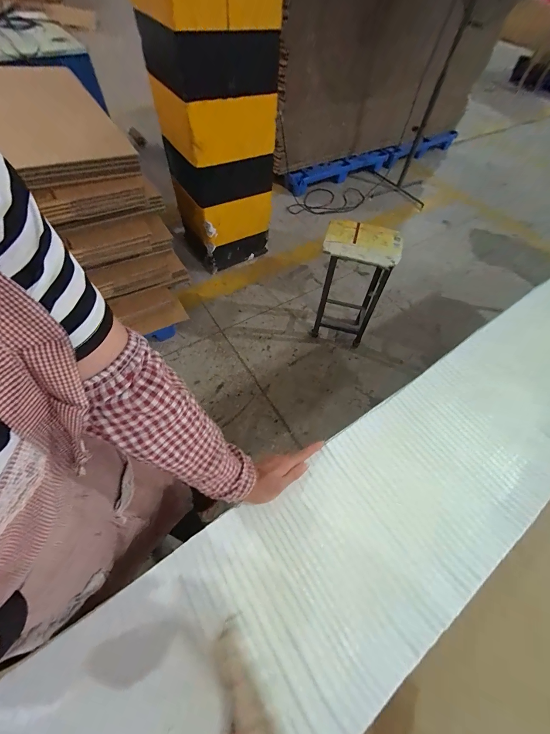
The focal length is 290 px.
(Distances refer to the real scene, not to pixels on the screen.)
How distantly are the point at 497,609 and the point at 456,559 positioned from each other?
211 mm

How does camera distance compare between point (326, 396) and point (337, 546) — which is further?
point (326, 396)

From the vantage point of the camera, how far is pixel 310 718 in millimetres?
345

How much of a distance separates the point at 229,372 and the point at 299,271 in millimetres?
992

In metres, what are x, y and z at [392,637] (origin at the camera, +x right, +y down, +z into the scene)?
(0.159, 0.362, 0.391)

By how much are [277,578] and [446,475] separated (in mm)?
341

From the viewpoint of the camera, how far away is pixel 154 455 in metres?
0.308

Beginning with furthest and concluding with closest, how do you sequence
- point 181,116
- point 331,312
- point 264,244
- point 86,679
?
point 264,244, point 331,312, point 181,116, point 86,679

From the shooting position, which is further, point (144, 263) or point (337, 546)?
point (144, 263)

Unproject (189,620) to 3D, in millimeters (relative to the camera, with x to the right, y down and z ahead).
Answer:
(-112, 337, 390)

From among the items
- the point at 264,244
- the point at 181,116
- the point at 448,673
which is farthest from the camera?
the point at 264,244

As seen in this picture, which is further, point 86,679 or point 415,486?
point 415,486

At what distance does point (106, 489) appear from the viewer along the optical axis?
0.415 metres

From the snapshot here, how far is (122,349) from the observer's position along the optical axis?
9.96 inches

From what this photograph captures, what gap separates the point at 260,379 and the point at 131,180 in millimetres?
995

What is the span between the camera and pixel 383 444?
1.788 ft

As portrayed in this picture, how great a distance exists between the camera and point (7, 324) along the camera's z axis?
16.9 centimetres

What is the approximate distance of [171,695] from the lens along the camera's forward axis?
35.3cm

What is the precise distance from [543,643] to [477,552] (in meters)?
0.241

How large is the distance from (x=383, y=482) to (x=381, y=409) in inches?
5.58

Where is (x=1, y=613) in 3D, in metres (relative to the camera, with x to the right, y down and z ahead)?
(-0.232, 0.208, 0.252)

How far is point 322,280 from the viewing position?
200.5 cm

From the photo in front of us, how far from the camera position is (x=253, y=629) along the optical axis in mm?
387
